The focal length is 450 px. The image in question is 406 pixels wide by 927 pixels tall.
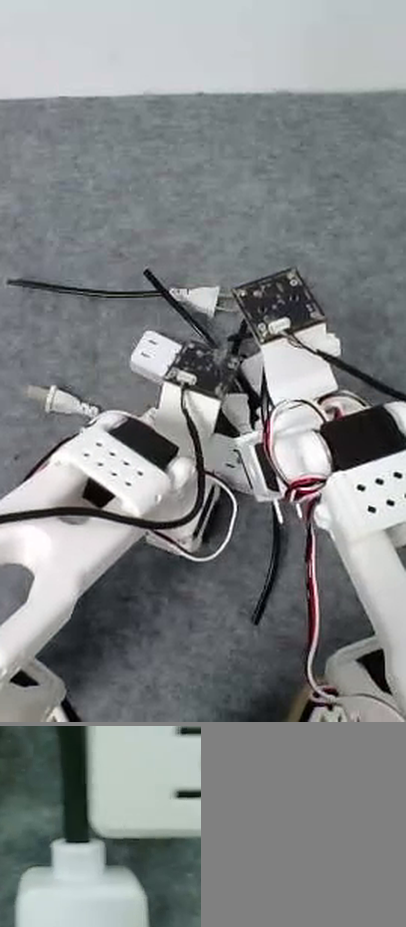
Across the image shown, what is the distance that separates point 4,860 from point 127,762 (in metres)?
0.04

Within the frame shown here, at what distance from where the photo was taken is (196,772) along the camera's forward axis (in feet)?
0.30

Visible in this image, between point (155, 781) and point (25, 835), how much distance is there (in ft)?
0.12

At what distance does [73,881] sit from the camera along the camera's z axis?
0.315 ft

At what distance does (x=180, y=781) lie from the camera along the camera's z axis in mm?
92

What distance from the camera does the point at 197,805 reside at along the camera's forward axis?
9.3 cm

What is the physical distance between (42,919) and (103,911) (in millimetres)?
13

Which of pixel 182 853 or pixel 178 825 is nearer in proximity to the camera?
pixel 178 825

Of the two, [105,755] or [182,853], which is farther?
[182,853]

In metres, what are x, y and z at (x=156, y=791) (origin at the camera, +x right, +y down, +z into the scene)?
(0.011, -0.007, 0.092)

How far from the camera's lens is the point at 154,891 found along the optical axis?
0.12 m

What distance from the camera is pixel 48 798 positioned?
11.0 cm

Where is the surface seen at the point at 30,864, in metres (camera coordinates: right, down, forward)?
(-0.018, 0.010, 0.112)

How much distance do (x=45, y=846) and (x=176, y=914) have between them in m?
0.04

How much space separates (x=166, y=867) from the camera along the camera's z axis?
11.6 centimetres

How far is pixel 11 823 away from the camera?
11.0cm

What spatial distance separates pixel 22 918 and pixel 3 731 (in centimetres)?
4.4

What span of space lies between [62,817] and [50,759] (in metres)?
0.01

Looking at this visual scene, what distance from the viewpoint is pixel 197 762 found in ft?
0.30

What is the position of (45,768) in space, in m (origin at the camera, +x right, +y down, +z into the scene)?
(-0.013, -0.014, 0.108)
